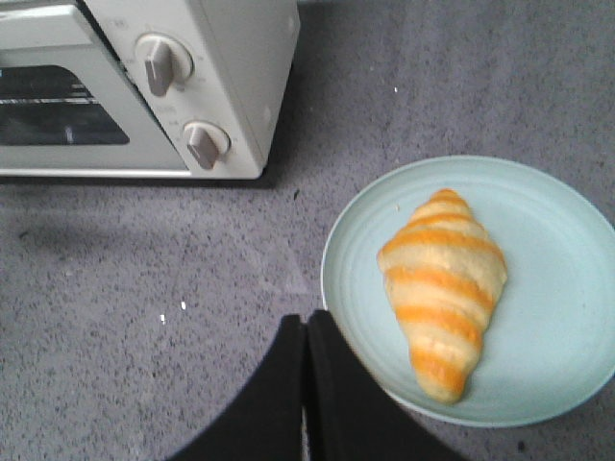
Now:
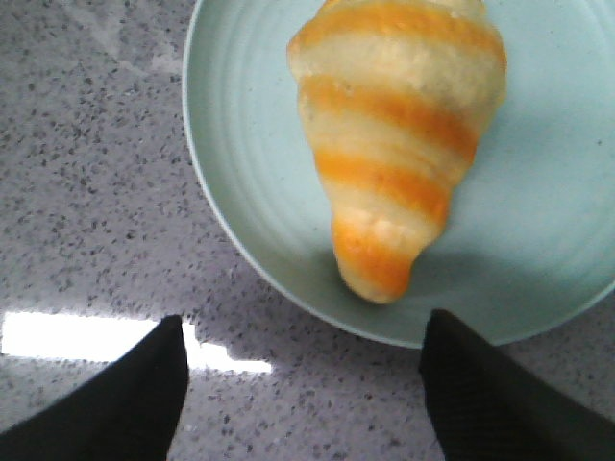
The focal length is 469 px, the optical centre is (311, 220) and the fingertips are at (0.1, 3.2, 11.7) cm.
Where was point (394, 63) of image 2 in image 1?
[433, 257]
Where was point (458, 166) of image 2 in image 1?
[481, 312]
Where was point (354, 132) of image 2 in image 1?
[415, 293]
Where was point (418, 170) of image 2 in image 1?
[455, 312]
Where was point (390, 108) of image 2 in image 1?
[434, 278]
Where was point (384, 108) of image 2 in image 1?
[430, 279]
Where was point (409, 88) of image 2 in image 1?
[443, 269]
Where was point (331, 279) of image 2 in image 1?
[413, 389]
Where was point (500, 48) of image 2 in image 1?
[496, 250]
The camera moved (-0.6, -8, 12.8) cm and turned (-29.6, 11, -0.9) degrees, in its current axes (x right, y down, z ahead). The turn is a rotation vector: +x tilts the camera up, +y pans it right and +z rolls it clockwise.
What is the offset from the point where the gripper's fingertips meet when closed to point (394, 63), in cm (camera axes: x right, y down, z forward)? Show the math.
Same point in image 1: (433, 257)
Lens distortion: small
With the camera's turn undone = (433, 257) rotated by (29.6, -11, 0.9) degrees = (347, 4)
Parallax in y = 4 - 63 = -59 px
Pixels from centre = 4 - 220 = -216 px
Depth = (focal length · move down - pixels from centre · move ahead) / parallax = (469 · (-8) - (-216) · 12.8) / (-59) = (-3752 - (-2764.8)) / (-59) = -987.2 / (-59) = 16.7 cm
Right of the camera = (x - centre x) · depth / focal length = (394 - 311) · 16.7 / 469 = 3.0 cm
Down from the camera = (y - centre y) · depth / focal length = (63 - 220) · 16.7 / 469 = -5.6 cm
From the fingertips = (right, down, depth) - fingertips = (3.0, -5.6, 16.7) - (0.1, 3.2, 11.7) = (2.9, -8.8, 5.0) cm
If I closed now, would that point be between the fingertips? no
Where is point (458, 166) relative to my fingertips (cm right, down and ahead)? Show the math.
Same point in image 1: (481, 312)
Lens distortion: small
With the camera's turn undone = (481, 312) rotated by (29.6, -11, 0.9) degrees = (387, 66)
Parallax in y = 66 - 166 = -100 px
Pixels from centre = 66 - 220 = -154 px
Depth = (focal length · move down - pixels from centre · move ahead) / parallax = (469 · (-8) - (-154) · 12.8) / (-100) = (-3752 - (-1971.2)) / (-100) = -1780.8 / (-100) = 17.8 cm
Right of the camera = (x - centre x) · depth / focal length = (458 - 311) · 17.8 / 469 = 5.6 cm
Down from the camera = (y - centre y) · depth / focal length = (166 - 220) · 17.8 / 469 = -2.0 cm
From the fingertips = (right, down, depth) - fingertips = (5.6, -2.0, 17.8) - (0.1, 3.2, 11.7) = (5.5, -5.2, 6.1) cm
If I closed now, would that point be between the fingertips? no
